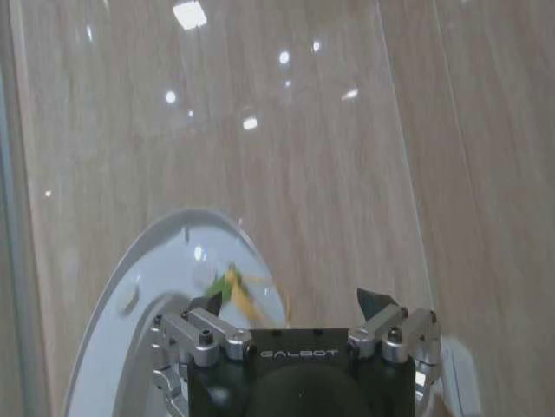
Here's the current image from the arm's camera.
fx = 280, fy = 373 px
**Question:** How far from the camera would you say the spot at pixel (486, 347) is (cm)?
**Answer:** 47

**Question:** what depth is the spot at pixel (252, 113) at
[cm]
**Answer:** 74

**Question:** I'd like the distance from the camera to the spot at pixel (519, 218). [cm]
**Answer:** 35

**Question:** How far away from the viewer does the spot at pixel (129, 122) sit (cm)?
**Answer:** 79

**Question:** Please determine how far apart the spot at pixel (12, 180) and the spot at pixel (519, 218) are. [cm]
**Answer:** 117

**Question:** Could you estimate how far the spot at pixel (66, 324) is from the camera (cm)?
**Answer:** 79

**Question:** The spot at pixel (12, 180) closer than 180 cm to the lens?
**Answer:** Yes

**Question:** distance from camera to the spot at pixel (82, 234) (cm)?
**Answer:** 79

